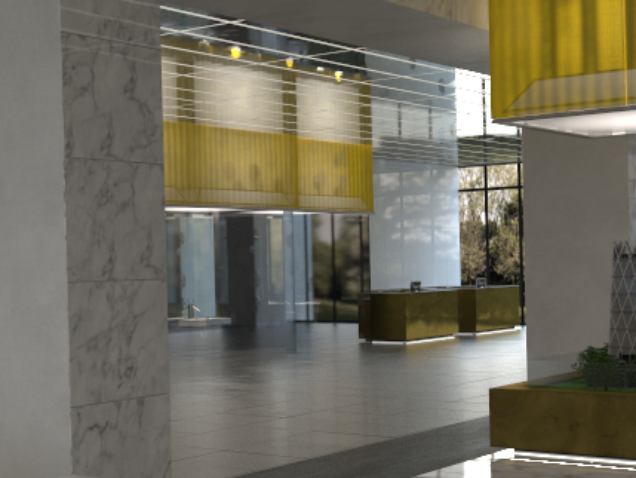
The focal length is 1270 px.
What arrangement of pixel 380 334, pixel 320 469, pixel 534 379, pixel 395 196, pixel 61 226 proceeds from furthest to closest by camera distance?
pixel 395 196, pixel 380 334, pixel 534 379, pixel 320 469, pixel 61 226

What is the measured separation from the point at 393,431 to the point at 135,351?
29.9ft

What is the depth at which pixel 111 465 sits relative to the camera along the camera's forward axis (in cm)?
1041

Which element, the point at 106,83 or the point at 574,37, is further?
the point at 574,37

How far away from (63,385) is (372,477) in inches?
236

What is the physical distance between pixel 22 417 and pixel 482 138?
3020cm

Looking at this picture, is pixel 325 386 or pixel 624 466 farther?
pixel 325 386

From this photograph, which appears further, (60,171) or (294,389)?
(294,389)

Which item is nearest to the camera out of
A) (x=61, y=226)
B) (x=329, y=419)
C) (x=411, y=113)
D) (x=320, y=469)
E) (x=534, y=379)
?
(x=61, y=226)

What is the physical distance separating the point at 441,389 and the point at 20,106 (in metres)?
16.5

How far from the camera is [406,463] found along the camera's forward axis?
53.3 ft

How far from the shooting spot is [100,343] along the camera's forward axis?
33.9ft

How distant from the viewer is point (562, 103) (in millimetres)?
16401

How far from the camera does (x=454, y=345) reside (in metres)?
38.8

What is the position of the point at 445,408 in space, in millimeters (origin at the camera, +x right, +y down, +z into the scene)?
(1989, 2817, 22282)

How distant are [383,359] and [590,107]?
17.6 metres

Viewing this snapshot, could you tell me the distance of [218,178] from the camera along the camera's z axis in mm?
31968

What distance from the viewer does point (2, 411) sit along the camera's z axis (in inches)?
406

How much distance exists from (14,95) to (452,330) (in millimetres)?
33408

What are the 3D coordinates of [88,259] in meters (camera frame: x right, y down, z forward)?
(-1.82, 0.16, 10.22)

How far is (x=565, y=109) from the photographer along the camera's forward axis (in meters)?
16.4

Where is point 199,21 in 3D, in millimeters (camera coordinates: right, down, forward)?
(-1638, -3063, 18203)

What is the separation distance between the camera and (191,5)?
14.4 meters
